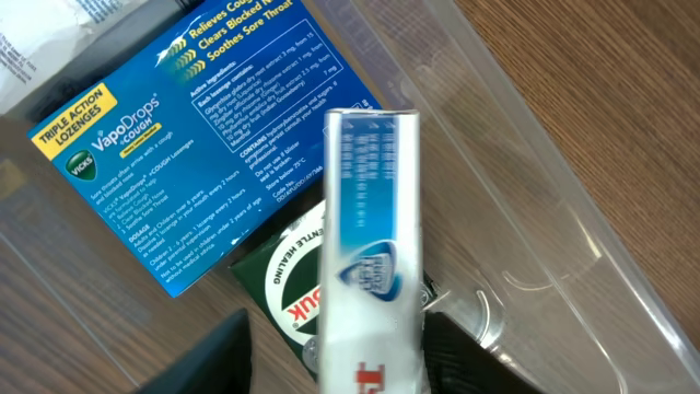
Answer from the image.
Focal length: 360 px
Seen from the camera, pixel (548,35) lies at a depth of 6.9 inches.
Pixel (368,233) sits 3.3 inches from the camera.
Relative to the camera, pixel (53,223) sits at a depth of 6.5 inches.
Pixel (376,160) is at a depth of 3.3 inches.
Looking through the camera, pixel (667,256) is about 7.4 inches away.
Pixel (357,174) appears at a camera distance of 3.3 inches.
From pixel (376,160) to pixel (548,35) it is 5.8 inches.
